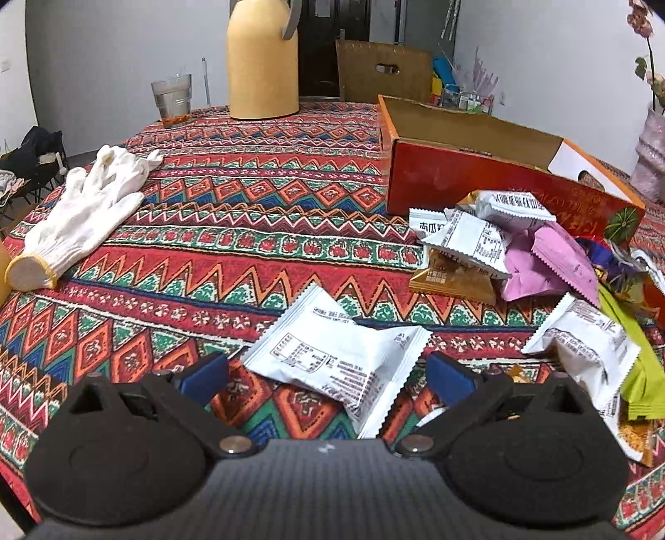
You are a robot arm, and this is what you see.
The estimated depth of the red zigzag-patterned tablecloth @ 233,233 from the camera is 24.1 cm.
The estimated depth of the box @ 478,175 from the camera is 22.8 cm.
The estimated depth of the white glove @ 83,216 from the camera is 24.9 cm.
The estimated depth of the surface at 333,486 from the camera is 4.7 cm.
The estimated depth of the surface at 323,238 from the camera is 24.2 cm.
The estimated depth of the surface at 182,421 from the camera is 6.6 cm.
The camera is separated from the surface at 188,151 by 39.7 cm.
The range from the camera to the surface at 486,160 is 21.8 cm.
